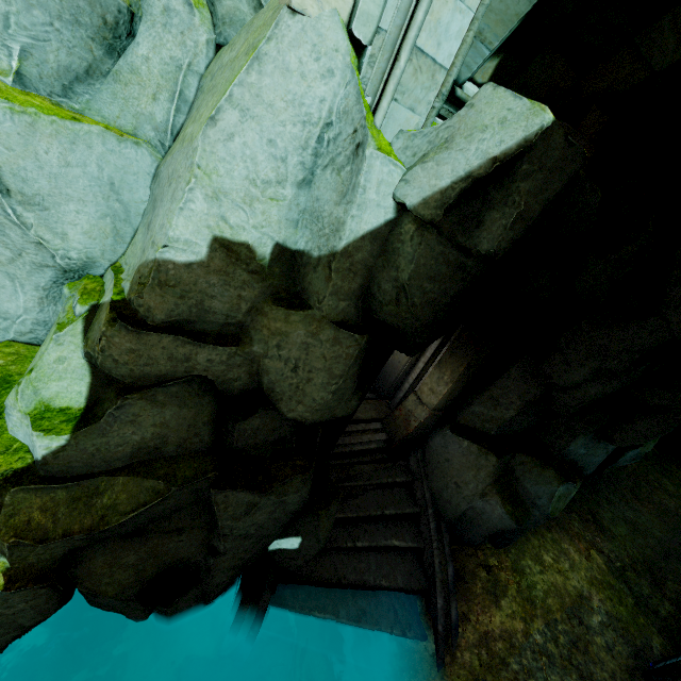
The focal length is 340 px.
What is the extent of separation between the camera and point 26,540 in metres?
3.46

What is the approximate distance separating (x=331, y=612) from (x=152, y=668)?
119 inches

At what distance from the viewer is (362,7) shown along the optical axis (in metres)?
2.71

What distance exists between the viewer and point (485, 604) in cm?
727

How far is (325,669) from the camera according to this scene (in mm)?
6191

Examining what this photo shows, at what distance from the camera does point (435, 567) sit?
7.38m

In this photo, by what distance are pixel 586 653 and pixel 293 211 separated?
10.3m

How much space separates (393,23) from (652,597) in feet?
44.2

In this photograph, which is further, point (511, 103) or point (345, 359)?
point (345, 359)

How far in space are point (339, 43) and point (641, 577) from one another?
13.6 metres

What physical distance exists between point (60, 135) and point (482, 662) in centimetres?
1027

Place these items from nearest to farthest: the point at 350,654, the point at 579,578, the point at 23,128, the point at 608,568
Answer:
the point at 23,128
the point at 350,654
the point at 579,578
the point at 608,568

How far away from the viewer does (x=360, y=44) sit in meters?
2.92

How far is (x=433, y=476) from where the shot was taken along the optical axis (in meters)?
8.16

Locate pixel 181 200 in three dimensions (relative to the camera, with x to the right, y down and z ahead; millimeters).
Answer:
(-1413, -1243, 3025)

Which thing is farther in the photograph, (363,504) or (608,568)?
(608,568)

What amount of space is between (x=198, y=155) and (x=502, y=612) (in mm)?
9680

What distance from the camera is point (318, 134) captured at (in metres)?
3.09

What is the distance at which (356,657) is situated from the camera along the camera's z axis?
20.8ft

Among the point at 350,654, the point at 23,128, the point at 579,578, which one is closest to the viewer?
the point at 23,128

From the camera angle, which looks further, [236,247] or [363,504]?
[363,504]

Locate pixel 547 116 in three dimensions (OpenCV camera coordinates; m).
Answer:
(1.52, -1.65, 2.51)

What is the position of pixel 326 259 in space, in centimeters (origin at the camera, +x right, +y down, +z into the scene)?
(-15, -85, 356)
